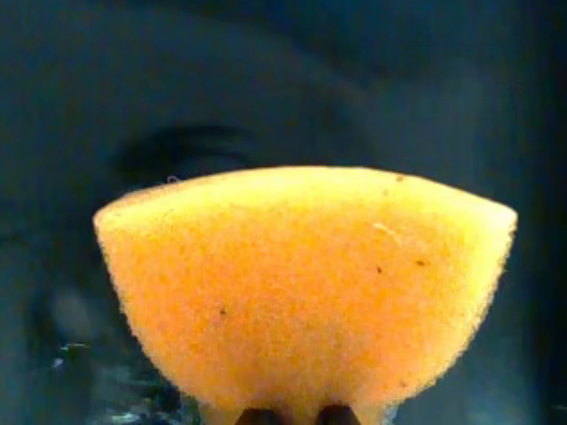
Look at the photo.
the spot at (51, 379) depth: 132 mm.
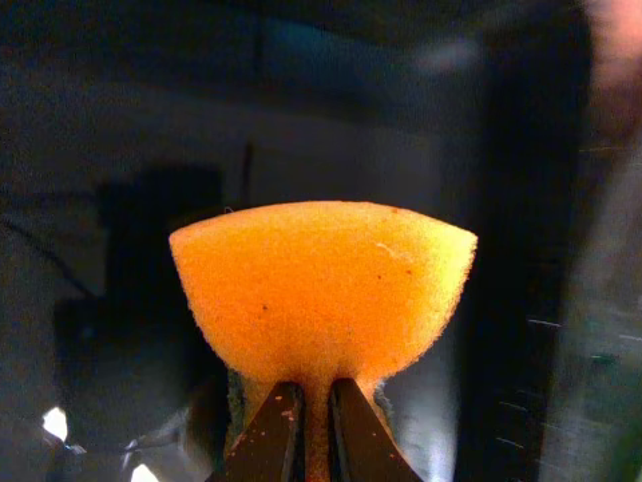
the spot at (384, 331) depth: 87 mm.
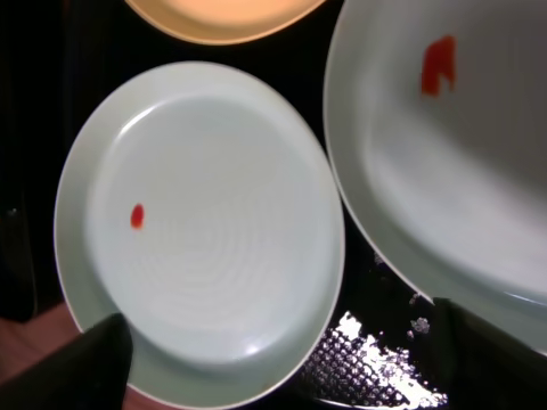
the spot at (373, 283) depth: 179 mm.
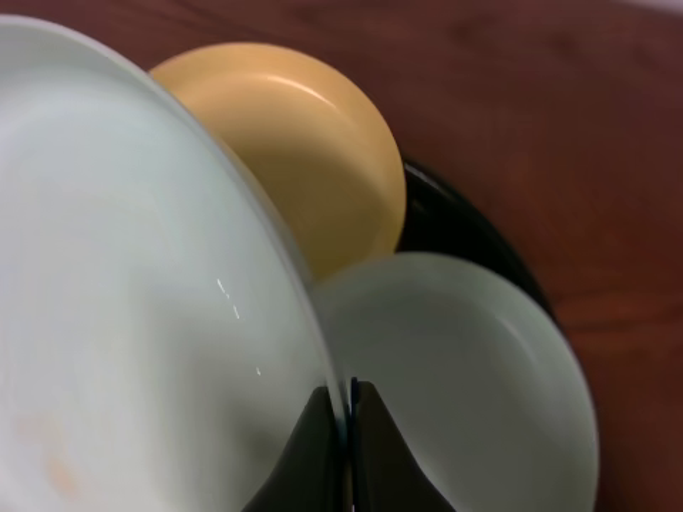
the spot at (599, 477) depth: 269 mm.
